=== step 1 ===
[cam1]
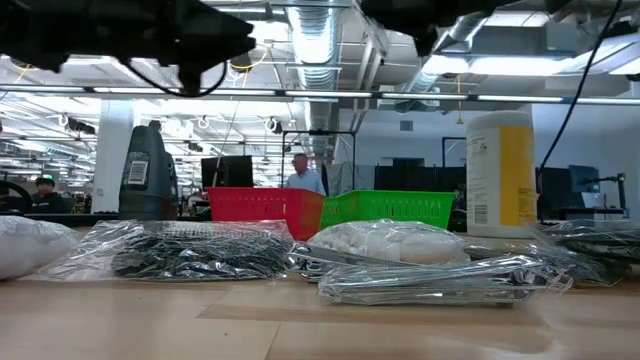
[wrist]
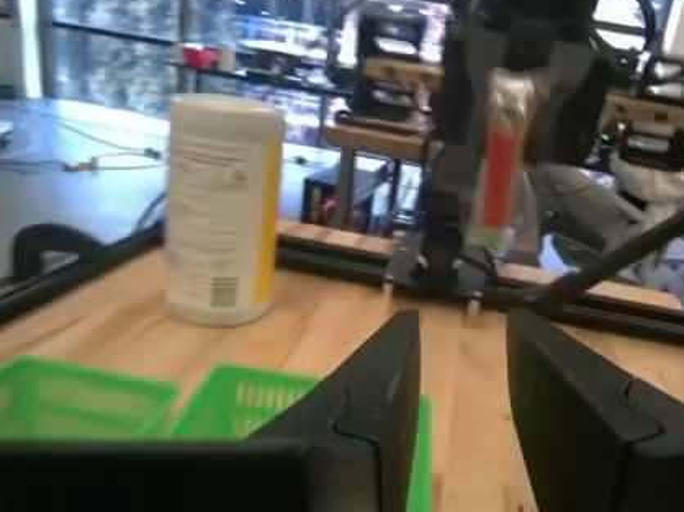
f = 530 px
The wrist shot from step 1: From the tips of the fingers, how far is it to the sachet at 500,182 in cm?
12.1
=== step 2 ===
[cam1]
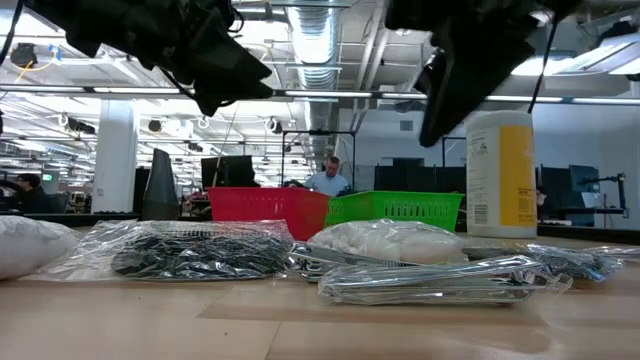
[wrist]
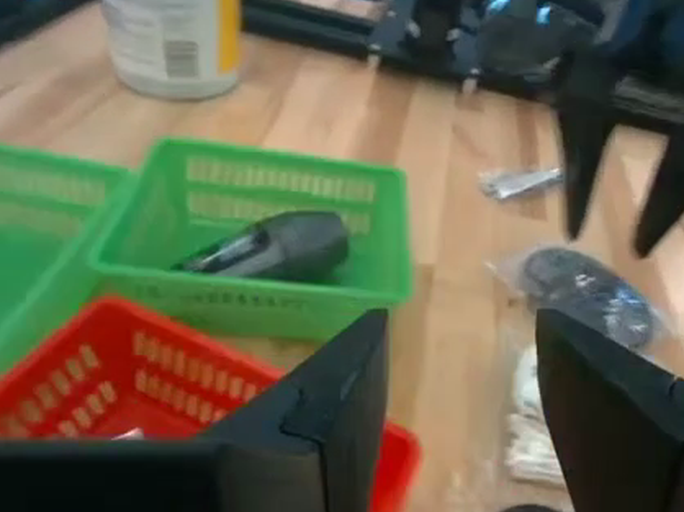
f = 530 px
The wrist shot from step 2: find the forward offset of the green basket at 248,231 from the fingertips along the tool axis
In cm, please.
18.9
